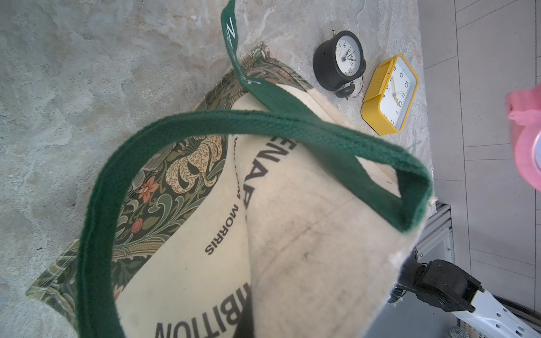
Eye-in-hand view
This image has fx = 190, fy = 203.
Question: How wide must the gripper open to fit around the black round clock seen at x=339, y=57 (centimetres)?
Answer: Around 10.2 centimetres across.

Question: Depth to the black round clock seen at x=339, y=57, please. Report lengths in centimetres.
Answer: Close to 36.9 centimetres.

